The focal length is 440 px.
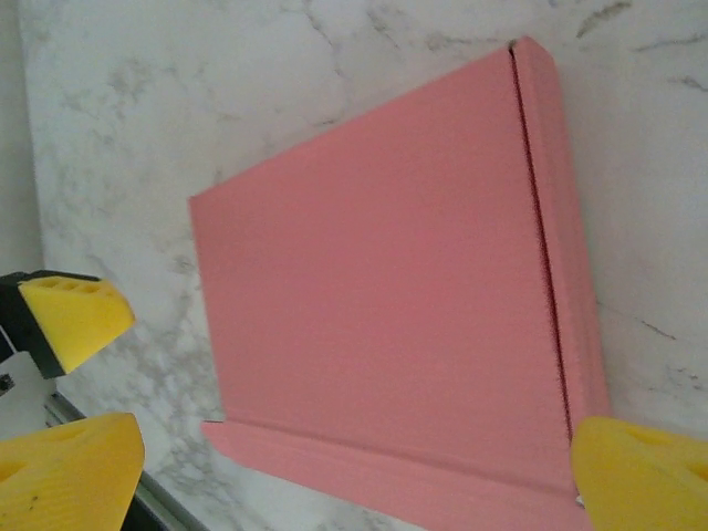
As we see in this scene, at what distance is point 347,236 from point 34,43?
1.911ft

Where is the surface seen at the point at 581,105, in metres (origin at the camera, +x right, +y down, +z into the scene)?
(0.073, -0.052, 0.138)

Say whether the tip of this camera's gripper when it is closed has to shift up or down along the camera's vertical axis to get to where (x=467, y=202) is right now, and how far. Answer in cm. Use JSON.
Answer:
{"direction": "up", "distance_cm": 5.7}

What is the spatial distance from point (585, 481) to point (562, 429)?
39mm

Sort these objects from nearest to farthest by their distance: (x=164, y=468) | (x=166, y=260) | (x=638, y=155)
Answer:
(x=638, y=155)
(x=166, y=260)
(x=164, y=468)

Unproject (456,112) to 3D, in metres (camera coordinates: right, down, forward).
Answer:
(0.032, -0.049, 0.136)

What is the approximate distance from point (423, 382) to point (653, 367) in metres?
0.072

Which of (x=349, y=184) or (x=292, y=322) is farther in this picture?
(x=292, y=322)

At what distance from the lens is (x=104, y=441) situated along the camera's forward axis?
3.21 inches

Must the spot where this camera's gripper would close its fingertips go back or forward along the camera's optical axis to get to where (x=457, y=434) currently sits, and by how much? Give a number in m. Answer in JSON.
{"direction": "forward", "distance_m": 0.057}

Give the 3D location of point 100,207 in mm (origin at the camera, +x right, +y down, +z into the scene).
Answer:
(-255, -62, 435)

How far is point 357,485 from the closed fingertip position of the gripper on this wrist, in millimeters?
111

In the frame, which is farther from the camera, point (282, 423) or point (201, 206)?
point (201, 206)

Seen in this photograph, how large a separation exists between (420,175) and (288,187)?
7.1cm

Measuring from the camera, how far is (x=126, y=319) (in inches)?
9.48

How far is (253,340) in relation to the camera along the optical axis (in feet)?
0.749

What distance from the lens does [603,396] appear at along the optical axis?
0.441 ft

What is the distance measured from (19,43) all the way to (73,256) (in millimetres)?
359

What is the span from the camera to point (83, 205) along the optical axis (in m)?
0.467

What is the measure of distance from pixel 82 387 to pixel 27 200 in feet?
1.002

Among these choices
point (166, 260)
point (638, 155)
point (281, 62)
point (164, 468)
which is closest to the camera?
point (638, 155)

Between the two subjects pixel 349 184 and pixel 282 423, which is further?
pixel 282 423

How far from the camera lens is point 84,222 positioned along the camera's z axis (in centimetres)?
47.0

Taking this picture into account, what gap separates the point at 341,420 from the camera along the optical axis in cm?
18.9

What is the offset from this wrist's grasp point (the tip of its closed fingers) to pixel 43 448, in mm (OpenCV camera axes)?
(-54, -5, -19)

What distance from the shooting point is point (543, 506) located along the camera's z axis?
0.133 m

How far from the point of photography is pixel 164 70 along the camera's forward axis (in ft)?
1.041
